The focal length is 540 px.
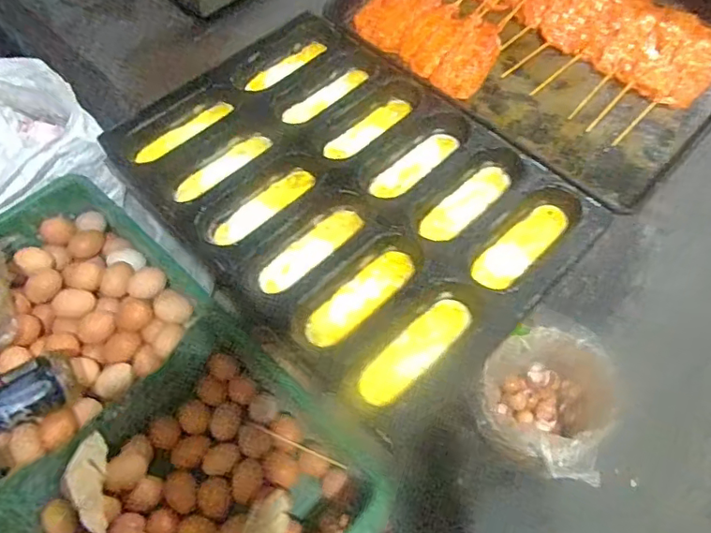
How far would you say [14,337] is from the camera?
71.0 cm

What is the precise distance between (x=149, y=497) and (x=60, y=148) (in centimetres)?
51.2

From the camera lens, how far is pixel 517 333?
1.11 meters

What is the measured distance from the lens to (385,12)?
926mm

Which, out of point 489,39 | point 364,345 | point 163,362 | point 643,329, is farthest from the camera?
point 643,329

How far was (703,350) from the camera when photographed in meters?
1.35

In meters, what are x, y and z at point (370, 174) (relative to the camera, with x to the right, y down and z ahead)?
(0.023, -0.132, 0.755)

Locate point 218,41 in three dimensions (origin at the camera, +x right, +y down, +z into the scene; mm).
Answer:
(-261, -435, 1031)

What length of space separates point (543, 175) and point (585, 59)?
27.2cm

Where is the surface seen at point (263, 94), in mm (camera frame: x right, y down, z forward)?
(-145, -277, 855)

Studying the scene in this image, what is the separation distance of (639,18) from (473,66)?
27.5 centimetres

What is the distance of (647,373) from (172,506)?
3.720 feet

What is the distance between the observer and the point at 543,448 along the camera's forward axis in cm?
101.0

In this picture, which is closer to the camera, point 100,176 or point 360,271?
point 360,271

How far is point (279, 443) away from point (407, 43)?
661 mm

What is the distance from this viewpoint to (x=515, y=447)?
104.7 centimetres

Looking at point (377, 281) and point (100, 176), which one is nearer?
point (377, 281)

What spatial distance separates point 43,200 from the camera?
31.63 inches

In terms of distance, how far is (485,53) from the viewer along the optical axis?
2.774ft

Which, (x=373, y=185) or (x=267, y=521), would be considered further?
(x=373, y=185)

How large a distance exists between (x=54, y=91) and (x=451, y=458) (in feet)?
3.45

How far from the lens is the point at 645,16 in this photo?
0.81 m

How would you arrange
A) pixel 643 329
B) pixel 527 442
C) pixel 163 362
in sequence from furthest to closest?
pixel 643 329
pixel 527 442
pixel 163 362
